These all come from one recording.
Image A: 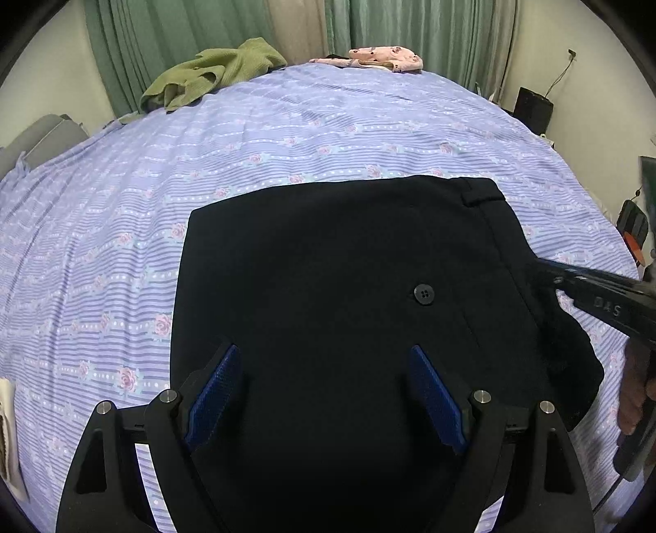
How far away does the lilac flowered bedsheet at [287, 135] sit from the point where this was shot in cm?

About 31.7 cm

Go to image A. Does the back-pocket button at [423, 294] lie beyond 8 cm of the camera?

Yes

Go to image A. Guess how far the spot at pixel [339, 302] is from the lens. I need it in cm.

About 15.6 cm

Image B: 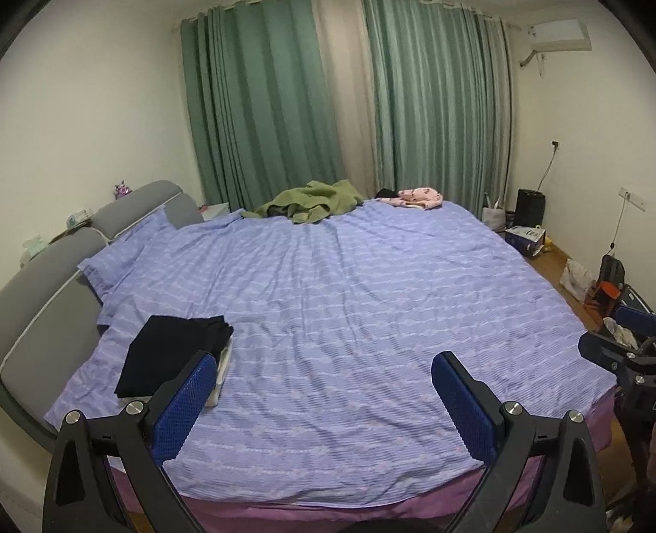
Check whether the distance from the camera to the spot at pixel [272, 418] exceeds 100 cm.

No

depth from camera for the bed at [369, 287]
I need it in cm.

About 87.7 cm

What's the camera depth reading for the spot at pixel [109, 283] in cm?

About 81.5 cm

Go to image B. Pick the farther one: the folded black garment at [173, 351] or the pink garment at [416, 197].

The pink garment

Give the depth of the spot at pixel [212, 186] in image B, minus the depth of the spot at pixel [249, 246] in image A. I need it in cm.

220.6 cm

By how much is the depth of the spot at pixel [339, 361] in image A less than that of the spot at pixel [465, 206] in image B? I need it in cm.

235.5 cm

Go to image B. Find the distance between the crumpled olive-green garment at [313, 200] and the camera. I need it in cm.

About 153.6 cm

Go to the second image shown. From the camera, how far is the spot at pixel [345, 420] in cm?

About 49.9 cm

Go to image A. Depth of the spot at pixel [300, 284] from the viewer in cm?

About 16.4 cm

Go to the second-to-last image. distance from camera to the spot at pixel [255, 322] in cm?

About 15.2 cm

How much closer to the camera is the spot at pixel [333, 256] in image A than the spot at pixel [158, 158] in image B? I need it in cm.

154.0 cm

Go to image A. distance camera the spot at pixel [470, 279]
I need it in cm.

About 16.1 cm

